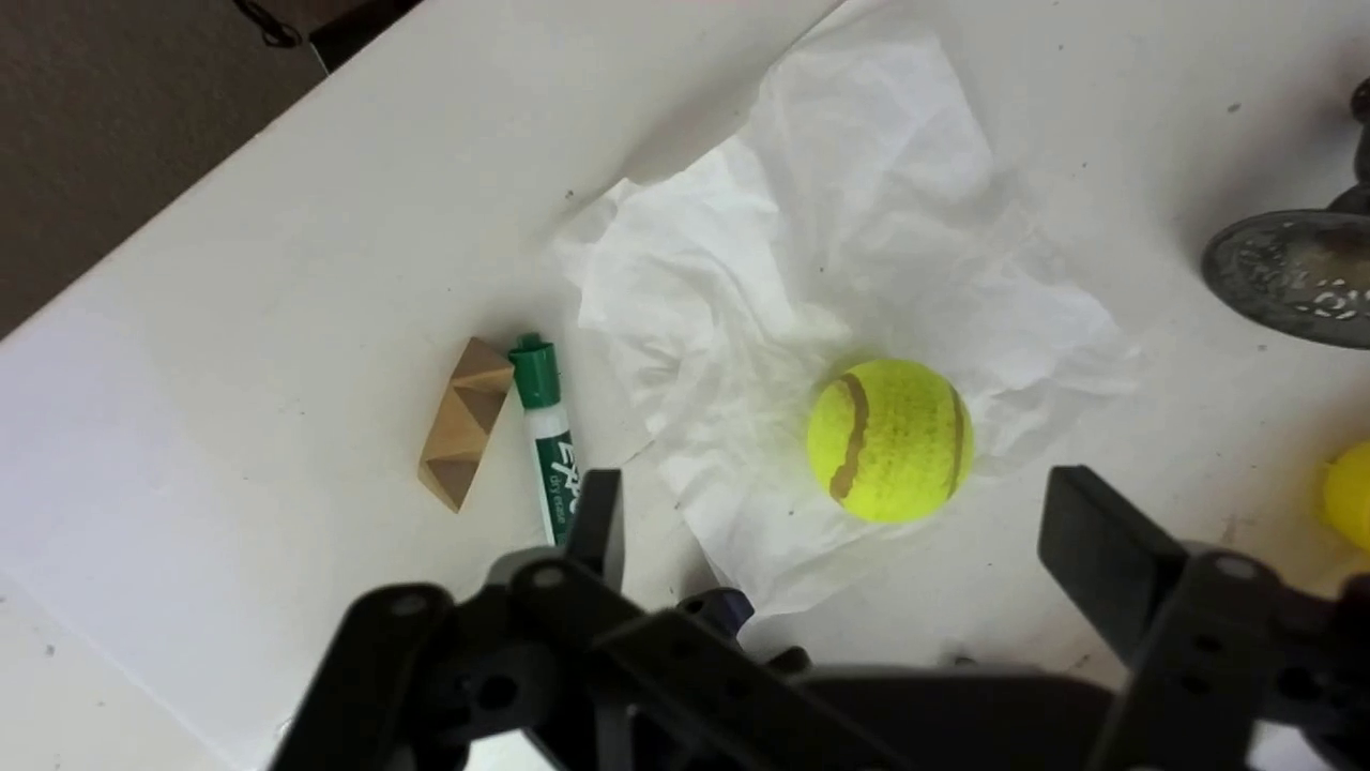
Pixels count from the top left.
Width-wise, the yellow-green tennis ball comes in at 6.0 cm.
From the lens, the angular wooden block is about 29.5 cm away.
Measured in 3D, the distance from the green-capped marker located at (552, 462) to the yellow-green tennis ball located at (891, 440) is 12.8 cm.
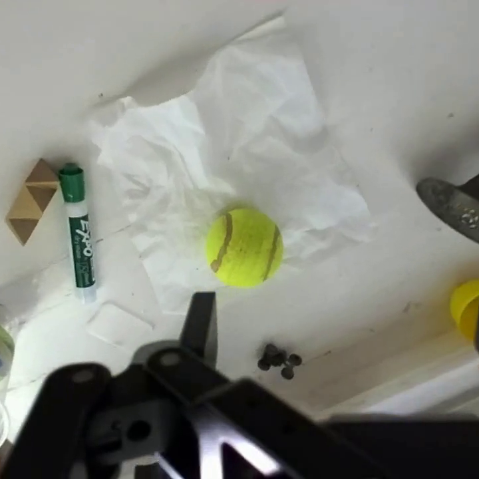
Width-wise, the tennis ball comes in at 6.1 cm.
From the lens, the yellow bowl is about 45.8 cm away.
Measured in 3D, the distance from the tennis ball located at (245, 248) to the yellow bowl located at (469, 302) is 23.3 cm.
